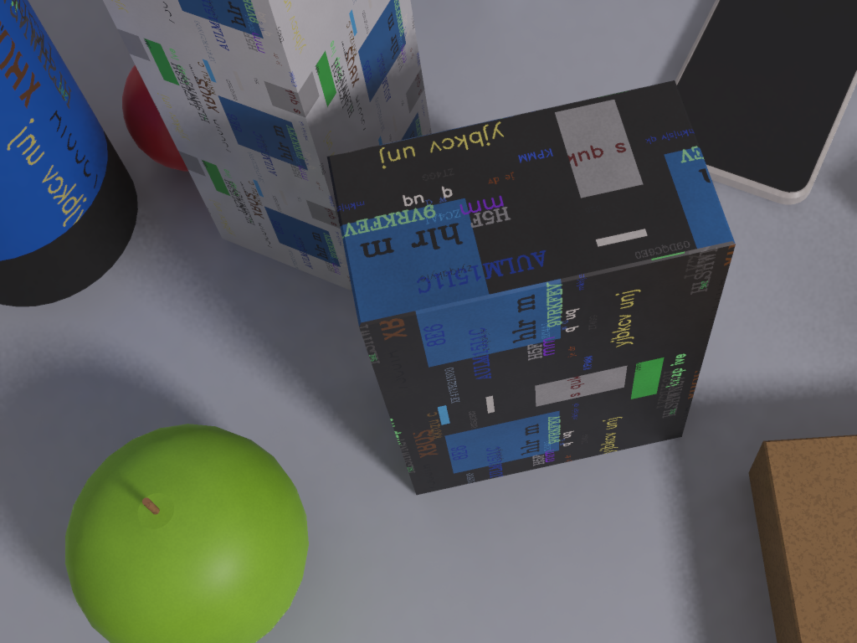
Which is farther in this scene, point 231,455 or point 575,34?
point 575,34

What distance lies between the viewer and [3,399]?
1.593 ft

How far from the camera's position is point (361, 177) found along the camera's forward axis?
337mm

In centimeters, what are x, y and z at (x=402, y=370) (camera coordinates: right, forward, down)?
(-0.8, 34.6, 1.5)

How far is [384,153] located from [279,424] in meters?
0.164

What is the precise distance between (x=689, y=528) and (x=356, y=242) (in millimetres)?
188

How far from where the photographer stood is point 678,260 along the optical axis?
31.9 centimetres

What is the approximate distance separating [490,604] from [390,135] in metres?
0.183

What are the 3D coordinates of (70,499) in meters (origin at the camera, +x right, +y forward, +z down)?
(-0.143, 0.463, 0.071)

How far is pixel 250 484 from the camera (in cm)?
38.7

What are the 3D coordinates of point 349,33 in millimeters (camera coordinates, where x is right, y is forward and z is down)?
(-26, 385, -96)

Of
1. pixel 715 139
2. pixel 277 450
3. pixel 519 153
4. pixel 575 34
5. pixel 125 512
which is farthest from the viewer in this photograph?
pixel 575 34

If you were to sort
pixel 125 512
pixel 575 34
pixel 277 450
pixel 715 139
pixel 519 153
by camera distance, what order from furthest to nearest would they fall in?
pixel 575 34
pixel 715 139
pixel 277 450
pixel 125 512
pixel 519 153

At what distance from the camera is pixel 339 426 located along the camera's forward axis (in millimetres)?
466

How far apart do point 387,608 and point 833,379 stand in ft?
0.640

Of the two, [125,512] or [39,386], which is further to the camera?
[39,386]

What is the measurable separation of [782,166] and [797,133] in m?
0.018

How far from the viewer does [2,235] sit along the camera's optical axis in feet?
1.490

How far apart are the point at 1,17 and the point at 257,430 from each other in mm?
182

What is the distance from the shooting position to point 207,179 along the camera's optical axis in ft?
1.511

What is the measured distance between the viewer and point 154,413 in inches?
18.75

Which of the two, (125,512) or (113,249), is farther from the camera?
(113,249)

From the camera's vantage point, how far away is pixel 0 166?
1.391 ft
